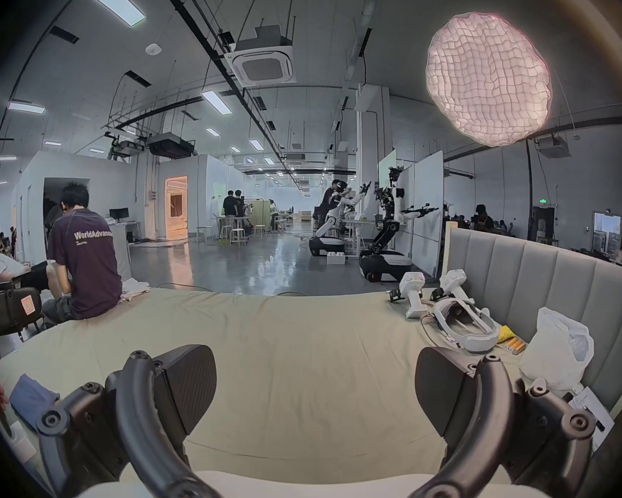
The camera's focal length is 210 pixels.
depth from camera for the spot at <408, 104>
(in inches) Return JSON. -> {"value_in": 203.1}
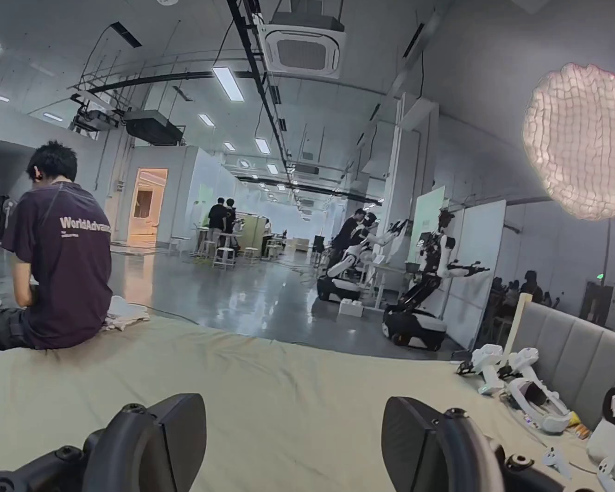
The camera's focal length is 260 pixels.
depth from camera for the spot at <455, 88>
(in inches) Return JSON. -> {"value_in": 180.2}
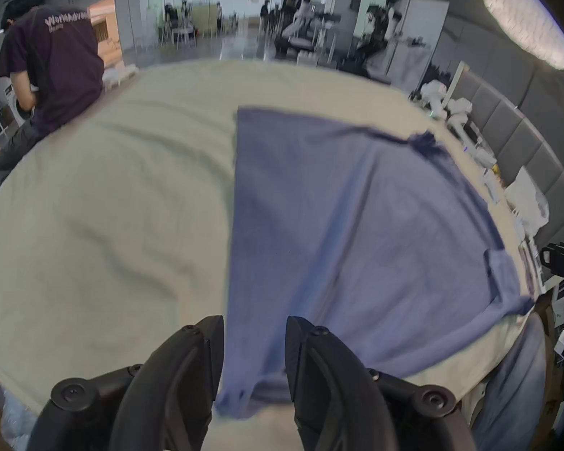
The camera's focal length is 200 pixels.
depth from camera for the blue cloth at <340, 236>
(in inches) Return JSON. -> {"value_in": 9.6}
